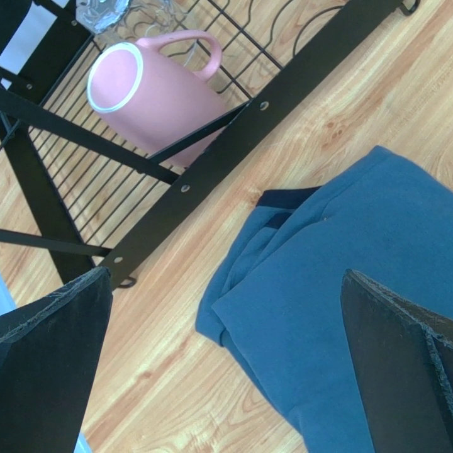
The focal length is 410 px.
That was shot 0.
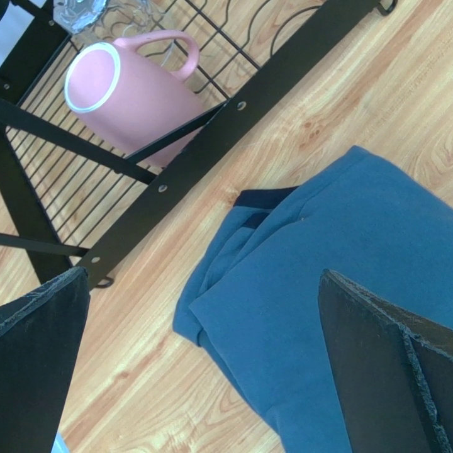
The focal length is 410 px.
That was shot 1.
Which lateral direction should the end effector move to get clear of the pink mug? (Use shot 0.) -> Right
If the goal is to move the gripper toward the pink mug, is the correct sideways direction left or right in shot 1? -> Left
